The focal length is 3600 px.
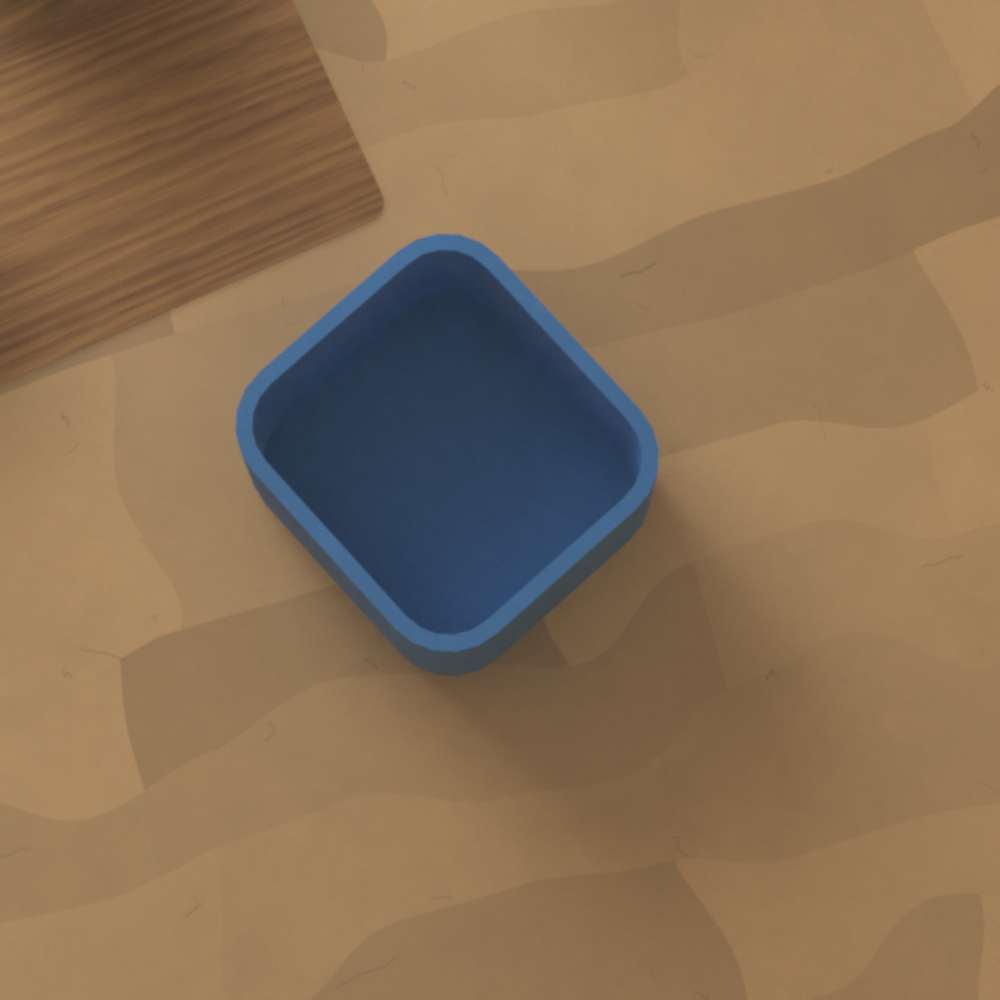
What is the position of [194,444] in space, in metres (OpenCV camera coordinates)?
(-0.121, -0.022, 1.430)

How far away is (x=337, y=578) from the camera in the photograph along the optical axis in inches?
55.04

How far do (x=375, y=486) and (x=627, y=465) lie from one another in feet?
0.33

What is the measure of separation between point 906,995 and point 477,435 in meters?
0.28

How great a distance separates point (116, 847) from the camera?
140.3 cm

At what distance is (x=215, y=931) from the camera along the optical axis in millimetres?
1397

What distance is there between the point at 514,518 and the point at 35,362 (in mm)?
201

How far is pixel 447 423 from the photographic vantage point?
1428mm

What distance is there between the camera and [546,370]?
1.43 metres

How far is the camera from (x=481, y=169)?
1.45 metres

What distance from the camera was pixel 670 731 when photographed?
4.626 ft

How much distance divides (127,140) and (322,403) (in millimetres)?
135

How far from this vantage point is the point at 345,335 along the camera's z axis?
4.557ft

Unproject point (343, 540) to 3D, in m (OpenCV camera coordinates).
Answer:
(-0.062, 0.016, 1.420)

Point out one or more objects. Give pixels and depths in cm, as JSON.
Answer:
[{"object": "bin", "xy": [448, 453], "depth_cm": 142.6}]
